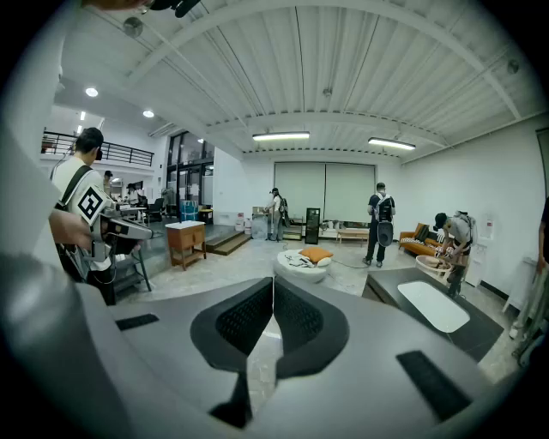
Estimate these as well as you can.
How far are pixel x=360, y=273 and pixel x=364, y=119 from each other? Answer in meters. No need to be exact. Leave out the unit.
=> 2.8
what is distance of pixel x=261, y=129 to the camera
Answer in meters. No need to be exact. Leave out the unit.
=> 2.7
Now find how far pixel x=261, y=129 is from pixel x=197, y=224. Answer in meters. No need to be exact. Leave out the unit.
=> 2.5
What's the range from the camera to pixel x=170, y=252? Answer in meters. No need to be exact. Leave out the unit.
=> 1.9
